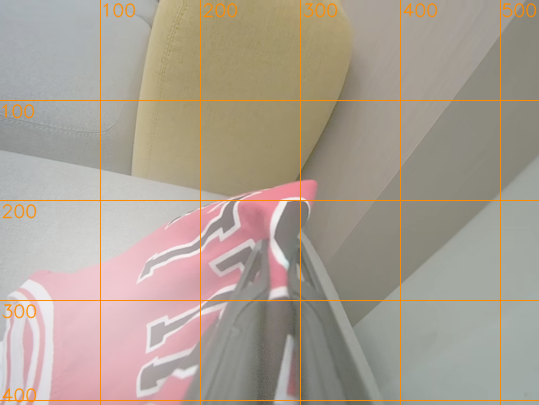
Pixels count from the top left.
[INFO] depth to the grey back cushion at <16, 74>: 19.0 inches.
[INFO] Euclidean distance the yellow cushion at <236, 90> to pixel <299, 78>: 3.8 inches.
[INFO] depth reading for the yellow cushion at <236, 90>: 16.3 inches.
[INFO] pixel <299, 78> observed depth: 16.8 inches.
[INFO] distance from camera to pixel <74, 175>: 13.2 inches.
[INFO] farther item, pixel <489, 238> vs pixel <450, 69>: Pixel <489, 238>.
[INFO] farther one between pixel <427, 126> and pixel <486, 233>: Pixel <486, 233>.
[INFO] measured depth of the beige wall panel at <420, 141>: 13.2 inches.
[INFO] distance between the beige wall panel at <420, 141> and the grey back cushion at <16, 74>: 25.6 inches.
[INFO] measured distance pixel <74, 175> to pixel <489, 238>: 23.4 inches.
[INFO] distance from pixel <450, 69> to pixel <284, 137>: 9.7 inches.
